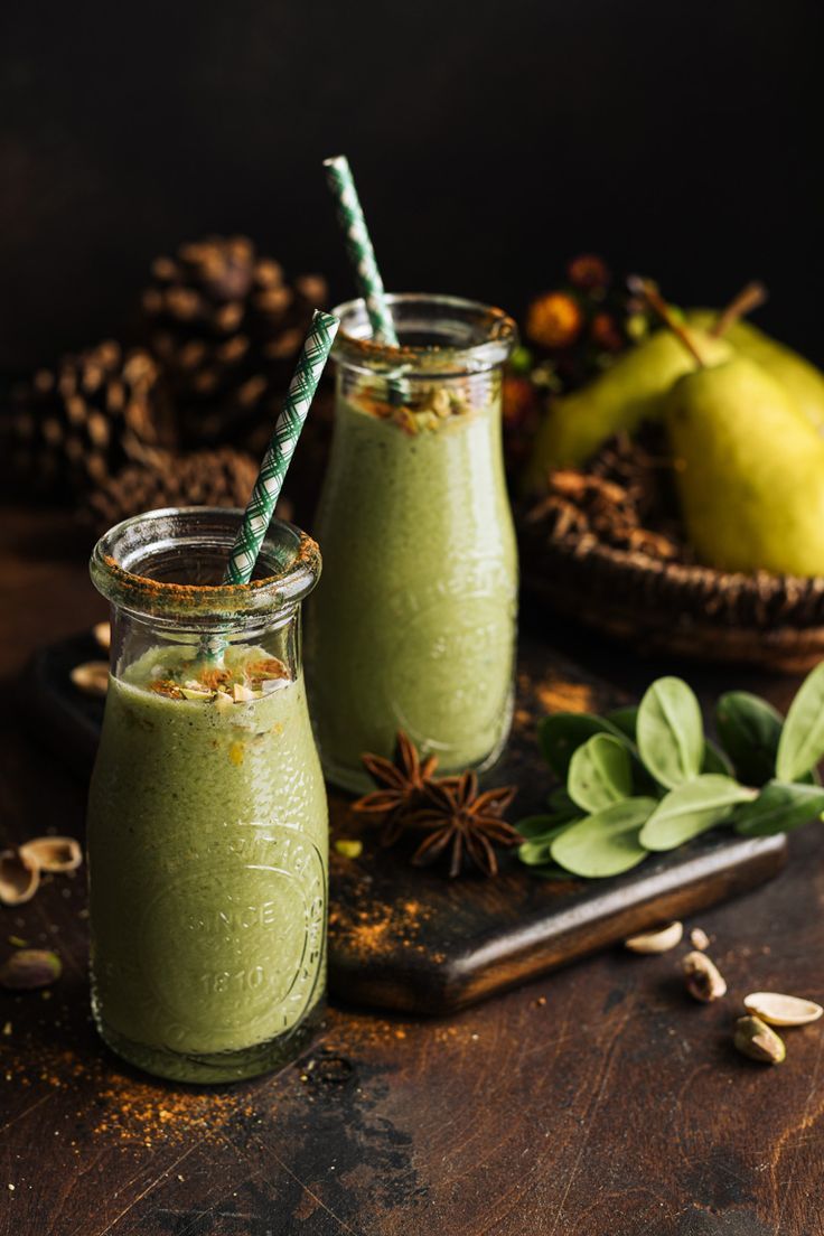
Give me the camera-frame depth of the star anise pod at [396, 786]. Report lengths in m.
0.653
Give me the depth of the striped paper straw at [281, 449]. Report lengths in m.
0.545
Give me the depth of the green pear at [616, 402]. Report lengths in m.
0.835
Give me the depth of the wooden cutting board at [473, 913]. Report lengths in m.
0.626
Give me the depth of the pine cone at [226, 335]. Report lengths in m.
0.930
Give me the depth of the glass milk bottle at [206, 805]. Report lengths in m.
0.553
